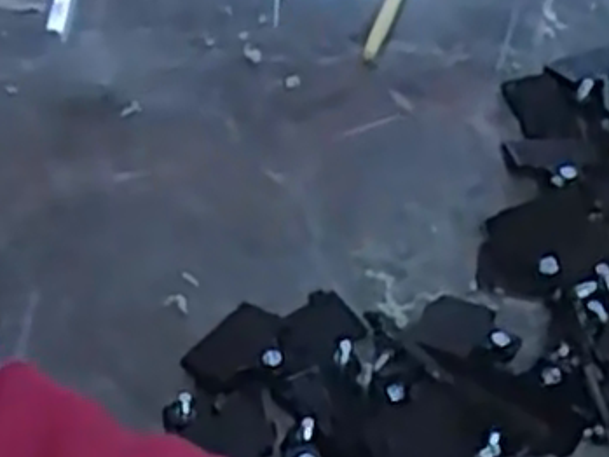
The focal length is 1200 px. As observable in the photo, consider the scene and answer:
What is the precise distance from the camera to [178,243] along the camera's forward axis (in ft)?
1.022

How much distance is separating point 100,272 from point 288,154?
0.068m

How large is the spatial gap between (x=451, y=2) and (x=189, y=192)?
0.112 m

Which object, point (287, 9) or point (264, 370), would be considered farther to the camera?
point (287, 9)

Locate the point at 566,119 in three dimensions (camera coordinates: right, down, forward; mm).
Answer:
(74, -31, 354)

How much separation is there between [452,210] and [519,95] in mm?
49

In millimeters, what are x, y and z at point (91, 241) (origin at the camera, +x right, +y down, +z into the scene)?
(-55, 3, 307)

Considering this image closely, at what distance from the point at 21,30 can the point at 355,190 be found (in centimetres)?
11.8

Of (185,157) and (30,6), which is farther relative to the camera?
(30,6)

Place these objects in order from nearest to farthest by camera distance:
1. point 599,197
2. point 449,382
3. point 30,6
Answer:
1. point 449,382
2. point 599,197
3. point 30,6

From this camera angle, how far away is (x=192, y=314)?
0.298 meters

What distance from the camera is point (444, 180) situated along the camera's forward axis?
33.4 centimetres

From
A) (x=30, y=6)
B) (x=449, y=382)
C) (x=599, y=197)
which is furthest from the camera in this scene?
(x=30, y=6)

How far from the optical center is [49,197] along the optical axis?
31.8 cm

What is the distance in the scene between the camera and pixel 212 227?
1.043 feet

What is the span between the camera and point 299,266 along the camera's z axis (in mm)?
310

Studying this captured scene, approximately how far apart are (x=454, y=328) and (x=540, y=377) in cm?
3.1

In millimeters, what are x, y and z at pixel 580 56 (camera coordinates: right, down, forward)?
(81, -51, 368)

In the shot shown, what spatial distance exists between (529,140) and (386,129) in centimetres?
3.9

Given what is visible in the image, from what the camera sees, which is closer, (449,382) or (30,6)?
(449,382)

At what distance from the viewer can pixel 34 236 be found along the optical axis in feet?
1.015

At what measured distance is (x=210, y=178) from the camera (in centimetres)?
33.0

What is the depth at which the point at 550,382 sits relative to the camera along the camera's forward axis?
0.273 m
